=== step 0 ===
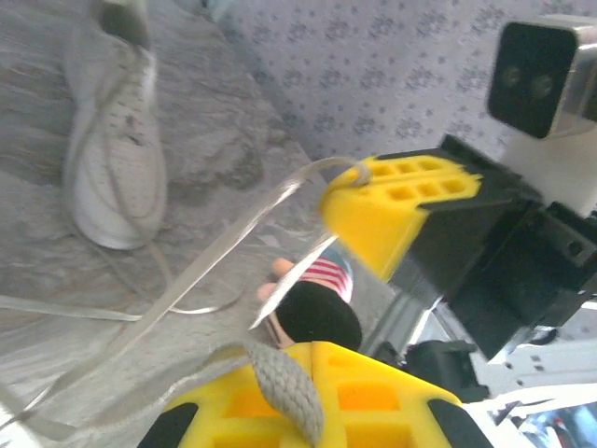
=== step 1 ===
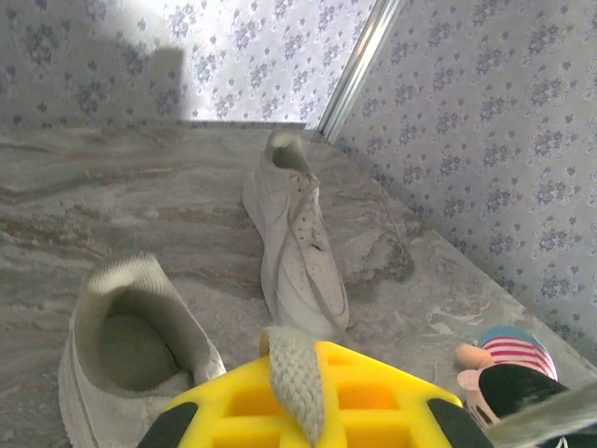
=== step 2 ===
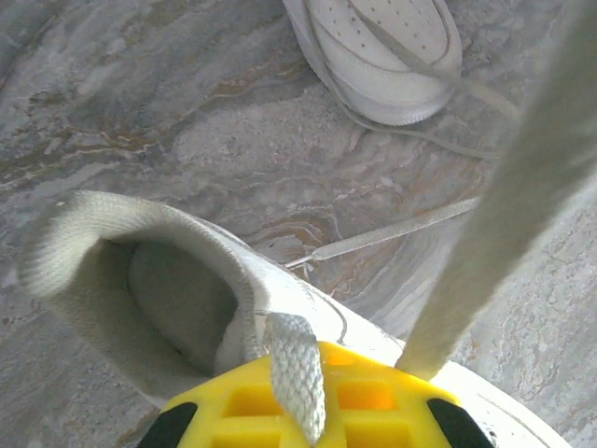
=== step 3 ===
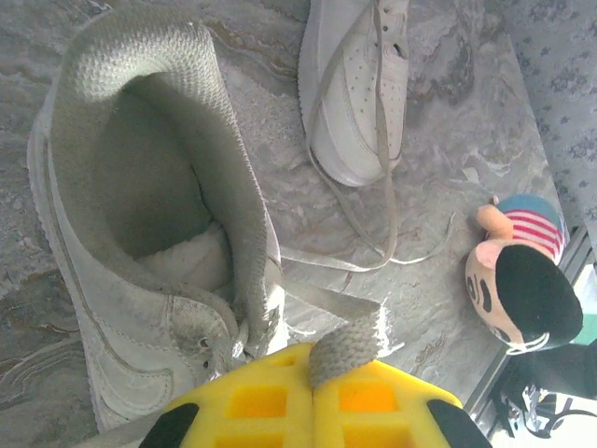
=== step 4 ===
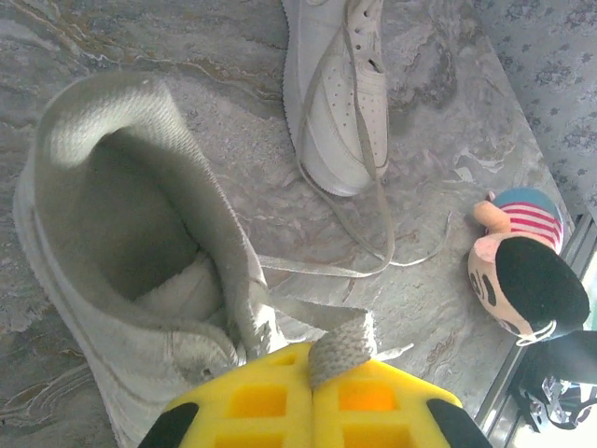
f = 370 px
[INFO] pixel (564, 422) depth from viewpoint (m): 0.461
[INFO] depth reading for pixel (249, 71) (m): 0.297
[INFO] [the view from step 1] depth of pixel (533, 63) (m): 0.626
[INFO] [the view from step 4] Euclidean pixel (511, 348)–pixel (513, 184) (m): 0.223
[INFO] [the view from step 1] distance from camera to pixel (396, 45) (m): 0.782
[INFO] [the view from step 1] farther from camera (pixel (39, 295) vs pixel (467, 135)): pixel (467, 135)
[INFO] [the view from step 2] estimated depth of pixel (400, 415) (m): 0.059
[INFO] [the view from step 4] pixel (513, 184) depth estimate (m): 0.507
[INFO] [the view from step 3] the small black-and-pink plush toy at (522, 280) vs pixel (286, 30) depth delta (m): 0.049
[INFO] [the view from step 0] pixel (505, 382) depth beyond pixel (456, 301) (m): 0.207
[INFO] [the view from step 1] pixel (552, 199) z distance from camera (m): 0.642
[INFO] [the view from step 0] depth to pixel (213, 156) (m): 0.523
